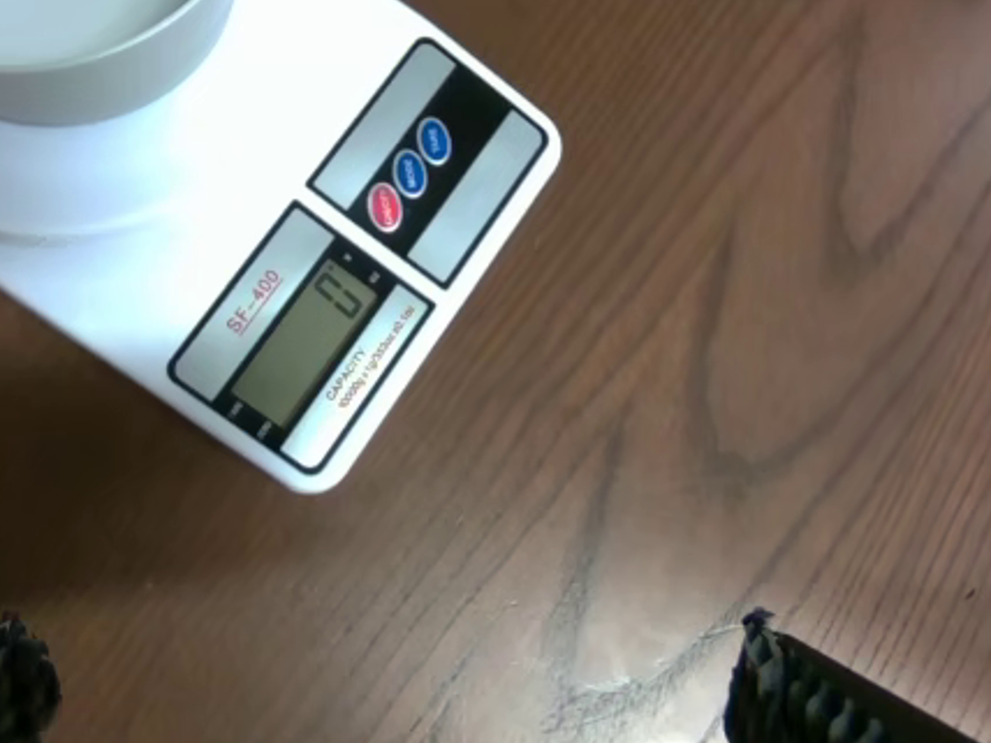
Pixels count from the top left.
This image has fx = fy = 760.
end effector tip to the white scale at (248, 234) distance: 17 cm
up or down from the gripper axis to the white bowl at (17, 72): up
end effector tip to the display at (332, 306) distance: 16 cm
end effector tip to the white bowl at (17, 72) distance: 16 cm
